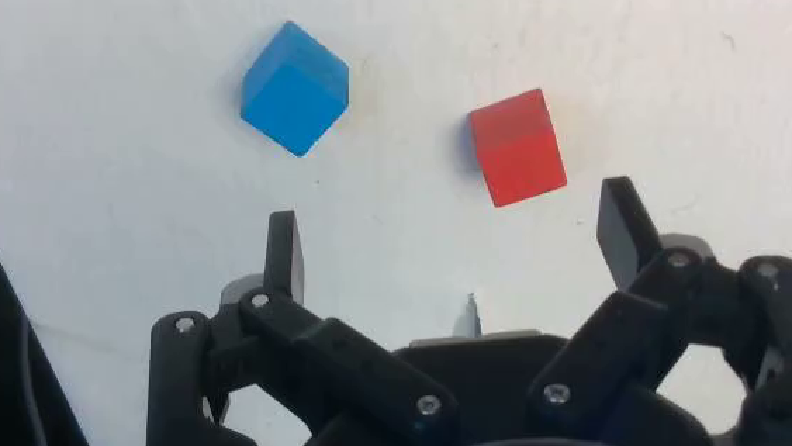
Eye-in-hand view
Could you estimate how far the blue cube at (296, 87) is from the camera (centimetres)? Around 51.5 centimetres
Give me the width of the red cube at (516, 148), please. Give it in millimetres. Around 50 millimetres
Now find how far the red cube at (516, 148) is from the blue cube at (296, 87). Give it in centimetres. Around 14.5 centimetres
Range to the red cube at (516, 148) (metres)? Around 0.546 metres
